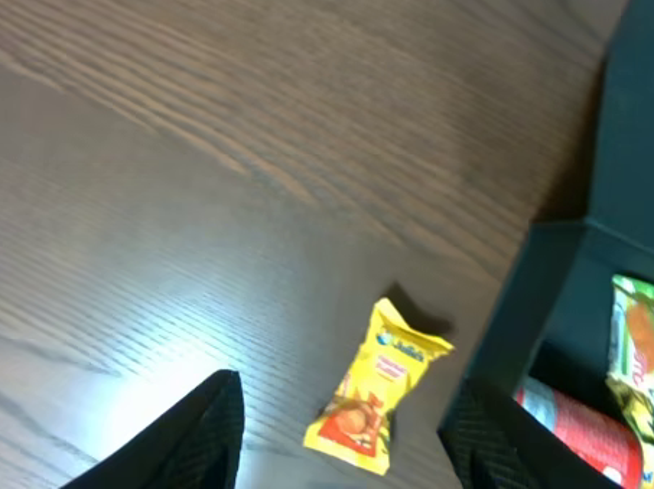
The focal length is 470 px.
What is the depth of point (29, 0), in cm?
36.1
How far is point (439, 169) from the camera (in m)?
0.370
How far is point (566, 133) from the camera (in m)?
0.374
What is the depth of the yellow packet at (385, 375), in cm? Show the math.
Actual size ≈ 10.7 cm
Endpoints: (341, 459), (411, 329)
Size in pixels = sqrt((411 - 341)^2 + (459 - 329)^2) = 148 px
Distance from the camera = focal length * actual size / size in pixels = 470 * 10.7 / 148 = 34.0 cm
